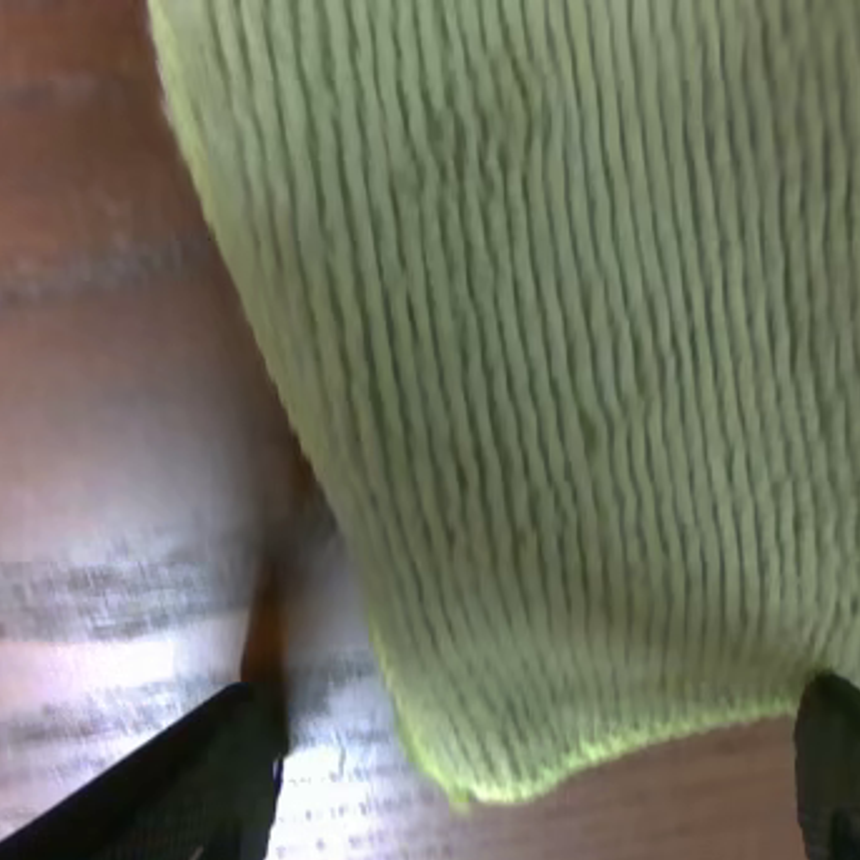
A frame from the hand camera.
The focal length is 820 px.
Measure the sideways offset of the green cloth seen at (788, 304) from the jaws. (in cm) Just about 2.4 cm to the right.
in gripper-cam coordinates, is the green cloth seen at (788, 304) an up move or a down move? Looks like up.
